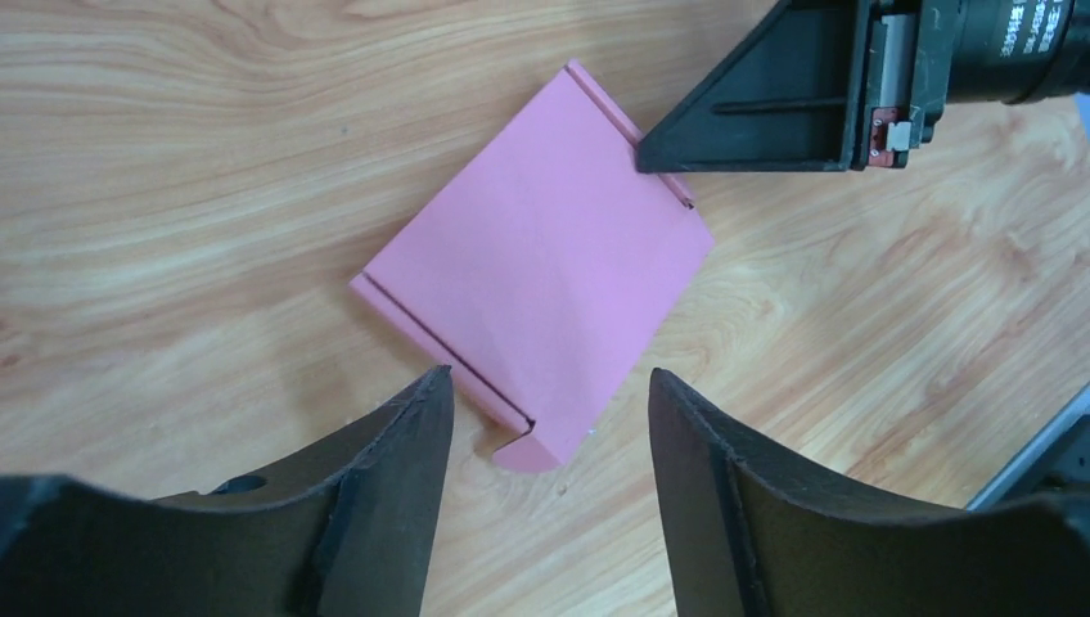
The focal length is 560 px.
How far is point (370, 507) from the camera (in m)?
0.081
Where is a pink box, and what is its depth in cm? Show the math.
Position in the image: (531, 277)
Edges: (454, 179), (636, 361)
Size in the image = sqrt((636 - 454)**2 + (361 - 179)**2) = 257 px
Actual size ~ 9.8 cm
Distance = focal length * actual size / size in the image = 560 * 9.8 / 257 = 21.4 cm
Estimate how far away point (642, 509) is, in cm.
24.6
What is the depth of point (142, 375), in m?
0.177
